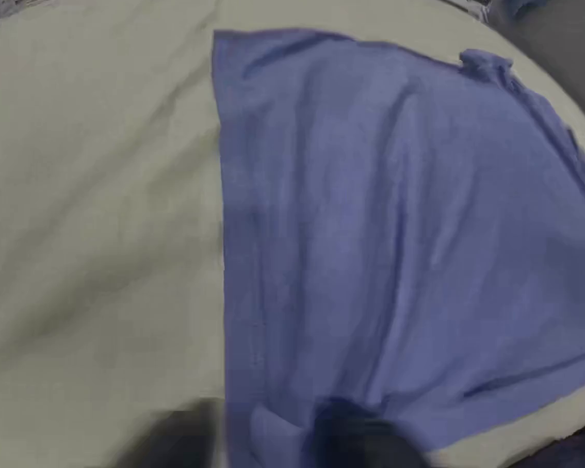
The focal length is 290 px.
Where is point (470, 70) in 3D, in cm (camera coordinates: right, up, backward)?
(28.9, 27.0, -37.8)

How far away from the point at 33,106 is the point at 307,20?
1.157 ft

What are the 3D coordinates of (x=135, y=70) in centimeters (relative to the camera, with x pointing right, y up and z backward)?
(-14.4, 16.3, -23.1)

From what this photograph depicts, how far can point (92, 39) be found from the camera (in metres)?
0.276

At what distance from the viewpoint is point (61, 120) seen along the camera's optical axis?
196 mm

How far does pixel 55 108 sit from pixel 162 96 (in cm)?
10.7

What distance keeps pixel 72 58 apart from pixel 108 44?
4.6cm

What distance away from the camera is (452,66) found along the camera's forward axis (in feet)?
1.203

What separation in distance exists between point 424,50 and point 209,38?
0.314 m

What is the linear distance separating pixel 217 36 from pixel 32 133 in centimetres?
22.1

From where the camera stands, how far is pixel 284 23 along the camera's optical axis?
0.329 m

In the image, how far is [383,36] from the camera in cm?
36.8

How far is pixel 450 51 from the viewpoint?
1.366 ft

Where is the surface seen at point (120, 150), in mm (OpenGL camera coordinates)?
(-136, 71, -206)

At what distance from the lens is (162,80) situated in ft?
0.741

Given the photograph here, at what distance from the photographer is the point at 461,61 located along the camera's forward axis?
0.403 meters

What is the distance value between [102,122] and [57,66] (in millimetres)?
158

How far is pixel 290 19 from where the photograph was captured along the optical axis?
13.42 inches
